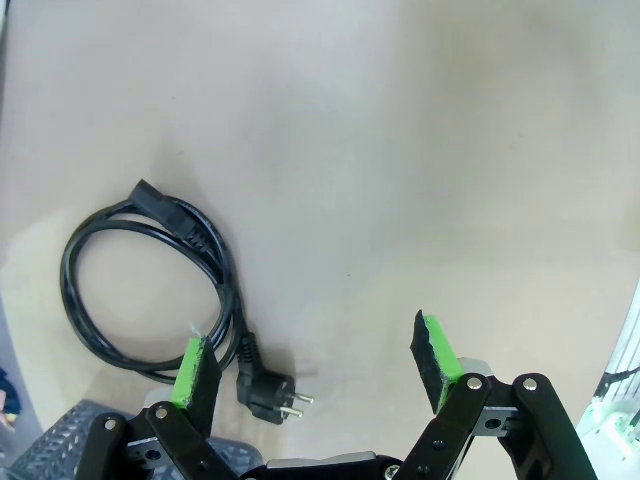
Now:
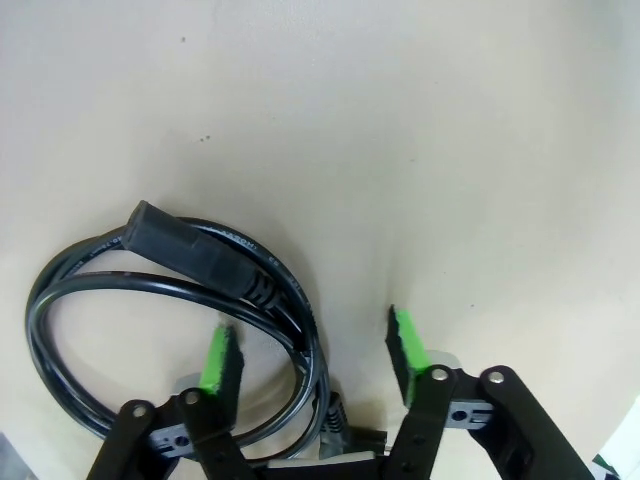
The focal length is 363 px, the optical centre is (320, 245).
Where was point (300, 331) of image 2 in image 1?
[222, 271]
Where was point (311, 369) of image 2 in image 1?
[228, 300]
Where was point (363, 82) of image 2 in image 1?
[264, 121]
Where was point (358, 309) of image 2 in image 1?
[265, 266]
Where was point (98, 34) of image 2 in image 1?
[130, 89]
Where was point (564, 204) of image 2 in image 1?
[421, 201]
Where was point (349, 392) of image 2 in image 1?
[264, 336]
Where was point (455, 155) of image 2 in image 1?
[323, 164]
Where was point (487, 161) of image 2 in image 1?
[347, 168]
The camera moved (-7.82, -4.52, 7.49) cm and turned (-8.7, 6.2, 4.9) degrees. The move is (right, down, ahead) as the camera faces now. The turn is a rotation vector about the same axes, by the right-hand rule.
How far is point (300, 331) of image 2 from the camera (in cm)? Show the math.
Same point in image 1: (222, 271)
Lens distortion: small
With the camera's turn undone = (222, 271) rotated by (8.7, -6.2, -4.9) degrees = (179, 226)
Shift in x = 179 - 300 = -121 px
Pixels from centre = 179 - 320 = -141 px
Depth = (focal length * move right - pixels from centre * move ahead) / shift = (363 * (-7.82) - (-141) * 7.49) / (-121) = (-2838.66 - (-1056.09)) / (-121) = -1782.57 / (-121) = 14.7 cm
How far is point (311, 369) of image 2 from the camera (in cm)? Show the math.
Same point in image 1: (228, 300)
Lens distortion: small
With the camera's turn undone = (228, 300) rotated by (8.7, -6.2, -4.9) degrees = (189, 255)
Shift in x = 189 - 311 = -122 px
Pixels from centre = 189 - 320 = -131 px
Depth = (focal length * move right - pixels from centre * move ahead) / shift = (363 * (-7.82) - (-131) * 7.49) / (-122) = (-2838.66 - (-981.19)) / (-122) = -1857.47 / (-122) = 15.2 cm
